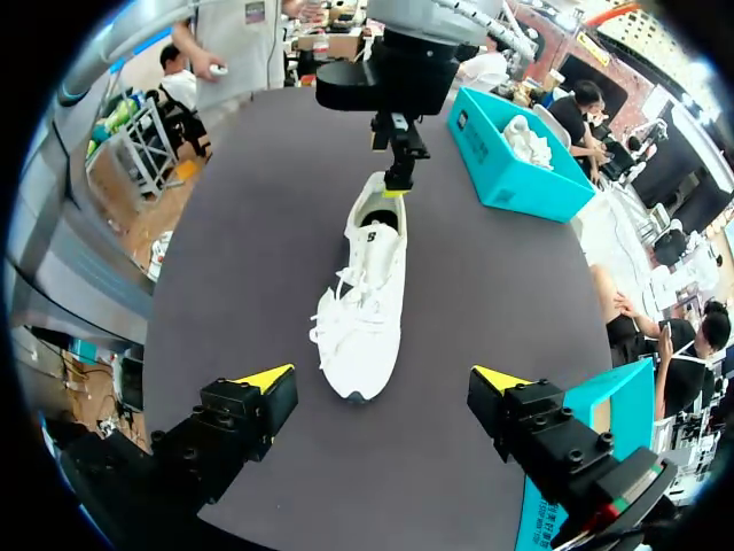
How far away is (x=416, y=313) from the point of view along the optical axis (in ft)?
1.158

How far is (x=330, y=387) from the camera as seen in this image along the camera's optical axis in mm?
292

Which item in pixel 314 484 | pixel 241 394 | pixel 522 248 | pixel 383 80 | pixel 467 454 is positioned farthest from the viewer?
pixel 522 248

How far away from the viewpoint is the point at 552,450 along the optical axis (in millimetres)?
42

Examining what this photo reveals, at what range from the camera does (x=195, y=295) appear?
30.5 cm

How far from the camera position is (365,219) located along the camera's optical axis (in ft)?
1.071

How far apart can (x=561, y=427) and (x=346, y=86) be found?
0.234 m

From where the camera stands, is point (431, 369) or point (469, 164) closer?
point (431, 369)

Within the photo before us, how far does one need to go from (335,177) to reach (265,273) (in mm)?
236

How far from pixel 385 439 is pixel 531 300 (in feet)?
1.149

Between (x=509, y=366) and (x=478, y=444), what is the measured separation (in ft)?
0.444

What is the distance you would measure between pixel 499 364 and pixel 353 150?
51.7 cm

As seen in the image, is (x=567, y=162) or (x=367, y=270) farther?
(x=567, y=162)

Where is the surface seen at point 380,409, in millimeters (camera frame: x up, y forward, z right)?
(-168, 290, -5)

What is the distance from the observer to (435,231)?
1.383 feet

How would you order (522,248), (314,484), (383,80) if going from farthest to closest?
(522,248) → (314,484) → (383,80)

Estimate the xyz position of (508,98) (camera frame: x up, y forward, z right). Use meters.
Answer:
(3.333, 2.976, 2.259)

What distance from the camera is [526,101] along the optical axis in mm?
2897

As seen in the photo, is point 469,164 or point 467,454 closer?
point 467,454

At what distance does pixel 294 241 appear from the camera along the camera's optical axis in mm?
371

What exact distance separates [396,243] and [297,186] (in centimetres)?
26.5

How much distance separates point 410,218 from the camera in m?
0.424

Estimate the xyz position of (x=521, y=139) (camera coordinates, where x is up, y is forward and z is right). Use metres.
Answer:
(0.392, 0.498, 0.377)
